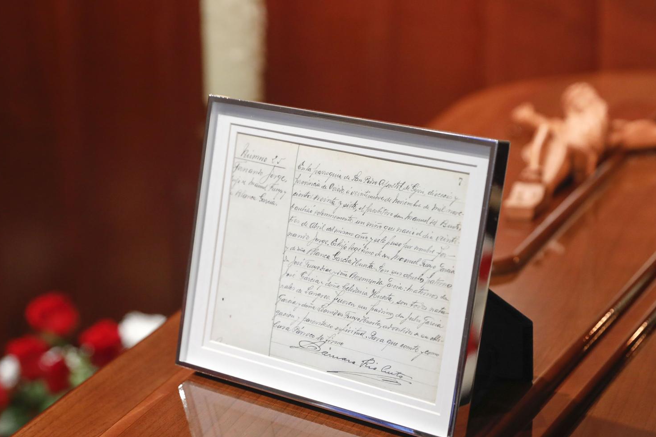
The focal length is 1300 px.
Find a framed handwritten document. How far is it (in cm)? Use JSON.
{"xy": [342, 263], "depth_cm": 110.7}
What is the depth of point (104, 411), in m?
1.151
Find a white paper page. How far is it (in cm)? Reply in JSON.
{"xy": [338, 261], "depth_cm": 110.7}
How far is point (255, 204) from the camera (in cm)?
114.0
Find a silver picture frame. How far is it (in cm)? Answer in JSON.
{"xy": [316, 380], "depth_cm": 111.4}
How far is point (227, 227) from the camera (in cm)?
115.3
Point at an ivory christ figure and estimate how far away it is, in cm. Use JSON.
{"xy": [584, 145], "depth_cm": 171.1}
